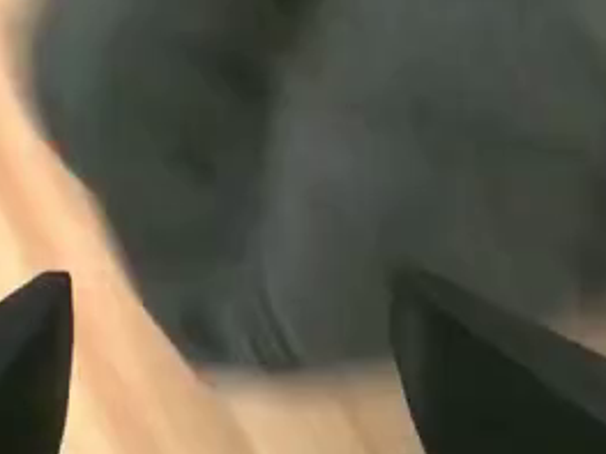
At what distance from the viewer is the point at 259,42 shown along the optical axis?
262 millimetres

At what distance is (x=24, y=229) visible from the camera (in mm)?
364

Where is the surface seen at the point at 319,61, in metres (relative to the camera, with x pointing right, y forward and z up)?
(0.005, 0.249, 0.055)

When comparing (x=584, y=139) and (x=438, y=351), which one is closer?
(x=438, y=351)

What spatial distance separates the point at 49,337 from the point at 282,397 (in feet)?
0.658

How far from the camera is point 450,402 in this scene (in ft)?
0.343

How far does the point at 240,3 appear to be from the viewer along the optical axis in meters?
0.266

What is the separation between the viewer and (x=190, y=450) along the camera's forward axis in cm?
29.9

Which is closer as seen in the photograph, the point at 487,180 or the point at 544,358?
the point at 544,358

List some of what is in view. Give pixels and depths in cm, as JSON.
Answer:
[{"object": "blurred olive hat", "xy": [365, 72], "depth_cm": 24.0}]

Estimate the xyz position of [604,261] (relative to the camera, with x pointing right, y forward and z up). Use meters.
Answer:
(0.079, 0.214, -0.009)

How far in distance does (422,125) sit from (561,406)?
158 mm

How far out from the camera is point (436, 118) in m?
0.230

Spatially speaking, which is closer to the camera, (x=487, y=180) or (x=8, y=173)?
(x=487, y=180)

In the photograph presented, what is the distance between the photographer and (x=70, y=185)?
1.126 ft

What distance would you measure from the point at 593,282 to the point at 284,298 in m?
0.089

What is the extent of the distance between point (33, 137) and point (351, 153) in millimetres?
193

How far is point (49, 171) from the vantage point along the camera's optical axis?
353mm
